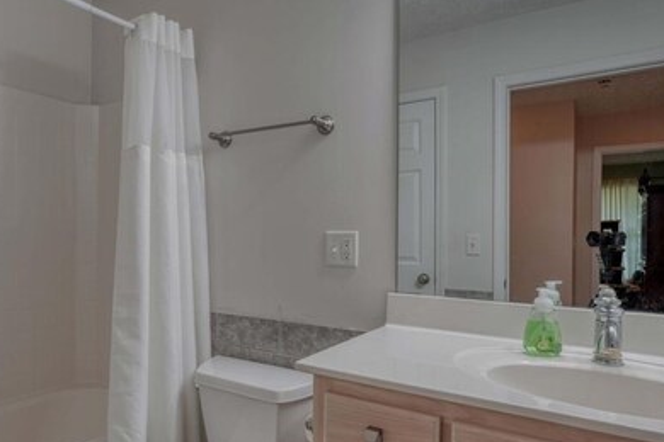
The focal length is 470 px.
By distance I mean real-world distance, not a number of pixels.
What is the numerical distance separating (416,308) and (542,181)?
48 centimetres

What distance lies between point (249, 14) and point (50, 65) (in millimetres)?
1055

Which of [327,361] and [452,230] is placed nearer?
[327,361]

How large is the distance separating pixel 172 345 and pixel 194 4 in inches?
53.3

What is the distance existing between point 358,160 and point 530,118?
1.60 ft

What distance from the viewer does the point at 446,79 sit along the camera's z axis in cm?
144

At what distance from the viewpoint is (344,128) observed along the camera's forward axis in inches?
61.5

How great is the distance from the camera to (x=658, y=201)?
1216 millimetres

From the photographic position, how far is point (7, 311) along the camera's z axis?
187 centimetres

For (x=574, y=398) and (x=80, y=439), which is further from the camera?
(x=80, y=439)

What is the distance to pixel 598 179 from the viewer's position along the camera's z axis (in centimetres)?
130

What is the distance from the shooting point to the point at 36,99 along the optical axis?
2.02 m

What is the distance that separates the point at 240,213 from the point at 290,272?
31 centimetres

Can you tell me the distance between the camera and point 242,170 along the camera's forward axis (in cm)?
176

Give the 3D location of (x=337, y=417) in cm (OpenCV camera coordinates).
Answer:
(1, 41, 98)

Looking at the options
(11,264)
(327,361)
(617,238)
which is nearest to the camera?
(327,361)

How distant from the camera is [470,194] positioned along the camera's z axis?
142 cm

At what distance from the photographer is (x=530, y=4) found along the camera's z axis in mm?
1357

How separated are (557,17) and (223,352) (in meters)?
1.49

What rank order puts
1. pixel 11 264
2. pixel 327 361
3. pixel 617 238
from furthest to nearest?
pixel 11 264 > pixel 617 238 > pixel 327 361

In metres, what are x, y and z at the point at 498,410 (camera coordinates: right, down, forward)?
(0.27, 0.32, 0.83)

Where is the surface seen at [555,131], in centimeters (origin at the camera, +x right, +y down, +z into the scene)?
(58, -23, 135)
